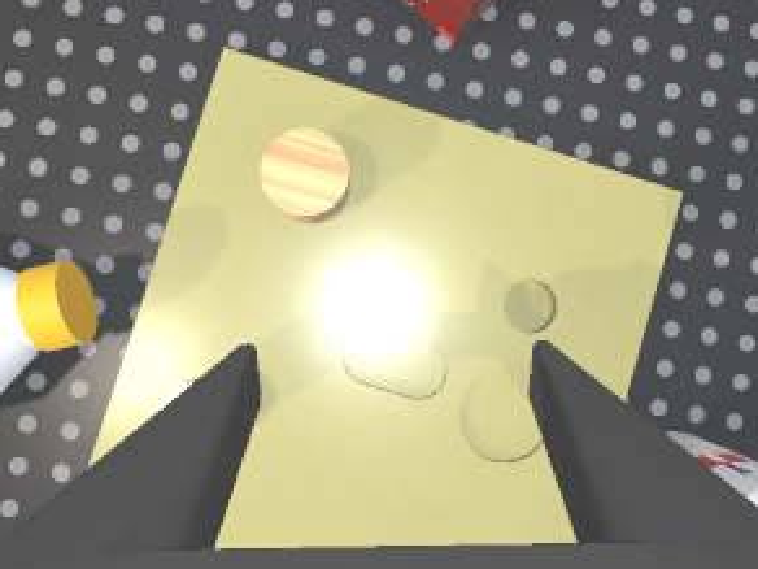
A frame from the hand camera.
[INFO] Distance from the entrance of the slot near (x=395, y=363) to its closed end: 0.4 cm
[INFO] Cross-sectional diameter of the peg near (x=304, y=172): 3.2 cm
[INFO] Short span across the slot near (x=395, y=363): 2.3 cm
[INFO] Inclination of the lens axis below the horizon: 89 degrees
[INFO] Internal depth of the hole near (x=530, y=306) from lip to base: 0.7 cm
